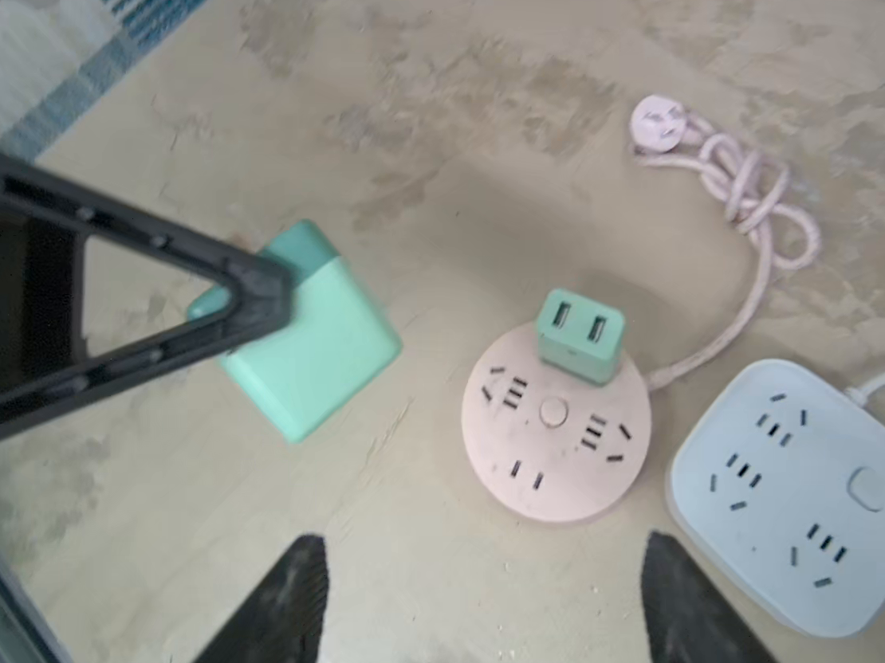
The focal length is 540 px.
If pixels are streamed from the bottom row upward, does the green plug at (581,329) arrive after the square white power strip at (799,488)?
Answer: yes
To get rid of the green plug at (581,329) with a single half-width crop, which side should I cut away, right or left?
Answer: right
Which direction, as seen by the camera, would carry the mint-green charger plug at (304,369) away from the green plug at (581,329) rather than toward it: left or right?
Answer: left
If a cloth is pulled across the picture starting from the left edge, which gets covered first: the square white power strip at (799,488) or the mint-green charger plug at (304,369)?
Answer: the mint-green charger plug
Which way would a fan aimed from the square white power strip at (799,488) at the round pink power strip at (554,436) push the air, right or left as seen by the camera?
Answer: left
